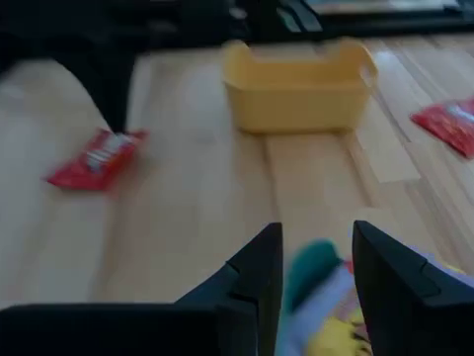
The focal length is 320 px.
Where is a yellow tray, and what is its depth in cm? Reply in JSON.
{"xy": [294, 95], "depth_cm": 29.1}
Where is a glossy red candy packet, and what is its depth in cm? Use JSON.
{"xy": [89, 172], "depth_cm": 28.7}
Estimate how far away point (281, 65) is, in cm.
37.4
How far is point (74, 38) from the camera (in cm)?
21.2
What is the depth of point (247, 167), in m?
0.30
